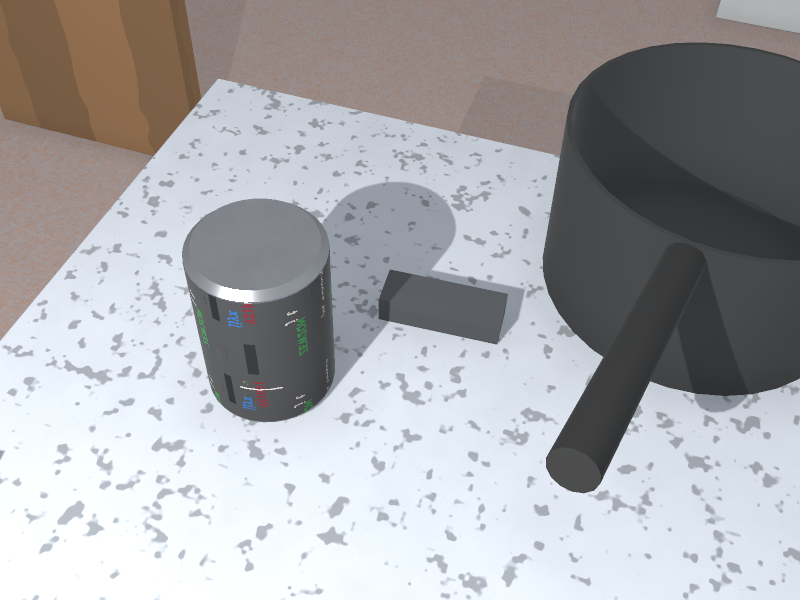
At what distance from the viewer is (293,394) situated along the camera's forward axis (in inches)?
19.08

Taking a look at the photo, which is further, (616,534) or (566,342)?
(566,342)

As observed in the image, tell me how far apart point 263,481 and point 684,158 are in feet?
1.233

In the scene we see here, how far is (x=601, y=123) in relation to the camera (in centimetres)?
58.6

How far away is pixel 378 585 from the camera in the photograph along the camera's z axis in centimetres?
44.0

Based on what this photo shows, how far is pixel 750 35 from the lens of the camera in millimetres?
2496

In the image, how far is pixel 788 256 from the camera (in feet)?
1.964

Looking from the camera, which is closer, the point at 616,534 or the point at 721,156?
the point at 616,534

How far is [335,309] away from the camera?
0.561 metres

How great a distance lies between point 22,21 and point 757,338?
1.843m

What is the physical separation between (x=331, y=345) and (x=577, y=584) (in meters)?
0.181

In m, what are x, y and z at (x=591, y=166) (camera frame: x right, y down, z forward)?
(0.133, -0.093, 0.612)

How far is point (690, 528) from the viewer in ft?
1.528

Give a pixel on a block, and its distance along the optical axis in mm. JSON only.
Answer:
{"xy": [442, 306], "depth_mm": 540}

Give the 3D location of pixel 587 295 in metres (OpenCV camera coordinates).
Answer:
(0.111, -0.003, 0.523)

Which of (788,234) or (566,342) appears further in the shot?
(788,234)

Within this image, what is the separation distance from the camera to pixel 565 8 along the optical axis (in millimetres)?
2567

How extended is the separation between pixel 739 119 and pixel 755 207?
0.225 ft
